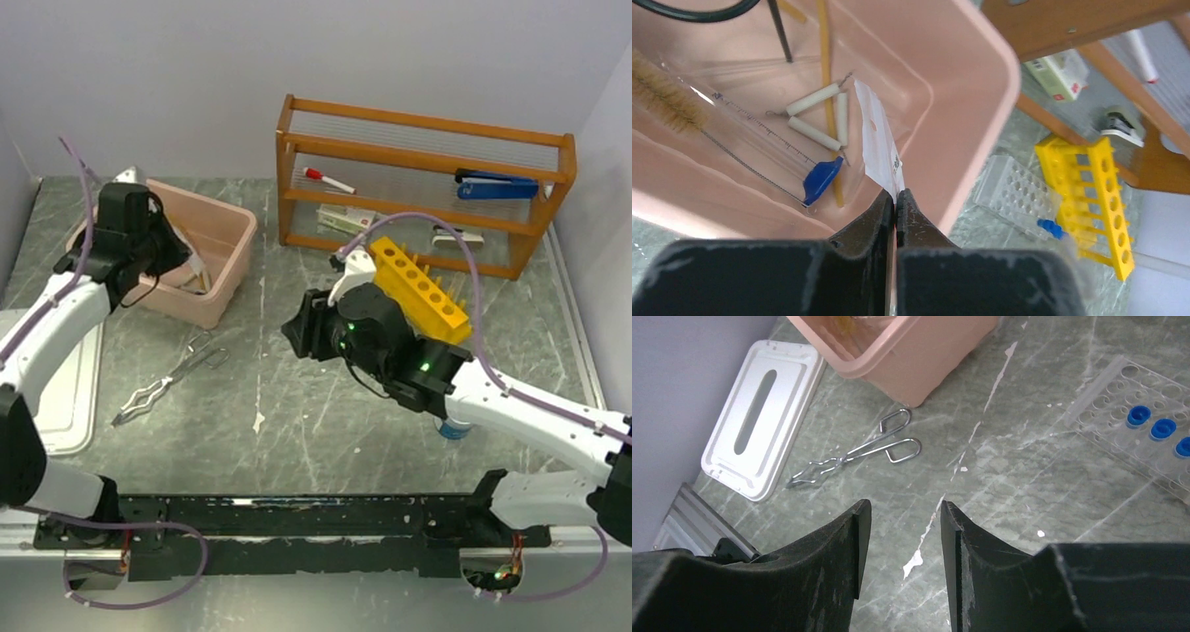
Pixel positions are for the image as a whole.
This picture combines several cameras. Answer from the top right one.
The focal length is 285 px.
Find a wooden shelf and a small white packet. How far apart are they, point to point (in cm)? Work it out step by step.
Wooden shelf: at (1079, 20), depth ≈ 23.8 cm
Small white packet: at (878, 141), depth ≈ 13.8 cm
Difference across the image ≈ 19.3 cm
Depth difference = 23.8 − 13.8 = 10.0 cm
Distance = √(difference across the image² + depth difference²) = √(19.3² + 10.0²) = 21.7 cm
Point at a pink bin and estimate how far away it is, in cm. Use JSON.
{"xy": [961, 99], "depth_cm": 26.9}
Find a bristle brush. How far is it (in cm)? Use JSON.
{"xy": [665, 88], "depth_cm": 19.6}
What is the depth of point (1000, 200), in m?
0.381
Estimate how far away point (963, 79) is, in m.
0.260
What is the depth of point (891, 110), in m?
0.329
